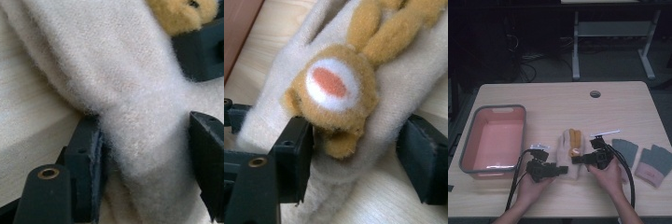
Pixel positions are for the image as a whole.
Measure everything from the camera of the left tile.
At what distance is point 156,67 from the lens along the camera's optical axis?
108 millimetres

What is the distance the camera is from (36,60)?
11.3 cm

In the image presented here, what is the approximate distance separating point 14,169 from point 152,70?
0.223ft

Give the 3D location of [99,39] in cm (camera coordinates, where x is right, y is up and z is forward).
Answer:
(-0.5, 3.0, 10.4)

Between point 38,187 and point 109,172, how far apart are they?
0.114 ft

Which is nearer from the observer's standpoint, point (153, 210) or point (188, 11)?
point (153, 210)

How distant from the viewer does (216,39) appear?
9.8cm

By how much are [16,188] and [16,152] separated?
0.54 inches

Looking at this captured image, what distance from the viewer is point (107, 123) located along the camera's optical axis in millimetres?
86

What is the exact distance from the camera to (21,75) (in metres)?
0.110

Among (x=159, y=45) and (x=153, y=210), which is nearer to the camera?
(x=153, y=210)

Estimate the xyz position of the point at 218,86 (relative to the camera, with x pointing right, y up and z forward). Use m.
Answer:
(0.053, 0.012, 0.120)

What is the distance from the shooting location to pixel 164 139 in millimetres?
87

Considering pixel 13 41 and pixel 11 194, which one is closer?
pixel 11 194

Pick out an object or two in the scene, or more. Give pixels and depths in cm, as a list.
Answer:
- beige glove (112, 65): 10.3 cm

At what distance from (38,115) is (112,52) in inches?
1.60

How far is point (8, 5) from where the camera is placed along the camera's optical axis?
11.5 cm

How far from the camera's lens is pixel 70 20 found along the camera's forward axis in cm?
10.3
